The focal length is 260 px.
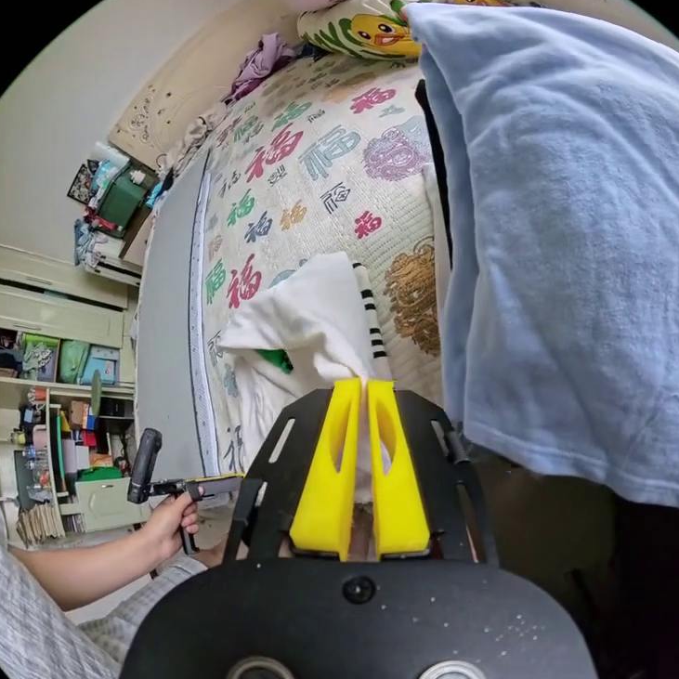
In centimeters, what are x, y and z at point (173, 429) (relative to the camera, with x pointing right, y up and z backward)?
(-45.0, -21.8, -59.4)

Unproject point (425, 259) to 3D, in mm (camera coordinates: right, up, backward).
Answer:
(119, 116, -352)

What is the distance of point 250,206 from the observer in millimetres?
634

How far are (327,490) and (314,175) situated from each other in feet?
2.035

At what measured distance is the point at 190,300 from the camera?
665 millimetres

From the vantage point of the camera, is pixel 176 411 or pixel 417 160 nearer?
pixel 417 160

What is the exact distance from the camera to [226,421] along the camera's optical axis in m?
0.497

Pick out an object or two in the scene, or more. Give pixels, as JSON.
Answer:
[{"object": "duck-print pillow", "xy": [381, 24]}, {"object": "light blue towel", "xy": [604, 242]}]

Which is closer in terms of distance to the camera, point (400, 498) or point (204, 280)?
point (400, 498)

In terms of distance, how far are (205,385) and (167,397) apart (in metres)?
0.209

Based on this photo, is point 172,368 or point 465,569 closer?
point 465,569

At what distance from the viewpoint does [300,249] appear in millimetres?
483

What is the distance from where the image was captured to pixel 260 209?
23.63 inches

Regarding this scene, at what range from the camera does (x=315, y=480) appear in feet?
0.224

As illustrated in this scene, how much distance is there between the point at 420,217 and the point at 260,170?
0.552m

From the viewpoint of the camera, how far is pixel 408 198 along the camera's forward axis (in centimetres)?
39.4

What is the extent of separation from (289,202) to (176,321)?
461mm

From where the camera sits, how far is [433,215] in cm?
35.0
